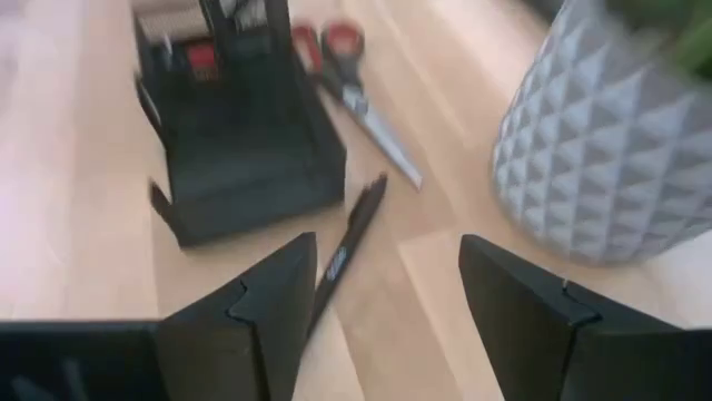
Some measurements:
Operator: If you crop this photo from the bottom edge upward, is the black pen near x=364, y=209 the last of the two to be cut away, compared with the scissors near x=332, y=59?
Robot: no
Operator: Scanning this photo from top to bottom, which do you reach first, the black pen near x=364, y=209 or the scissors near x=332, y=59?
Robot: the scissors
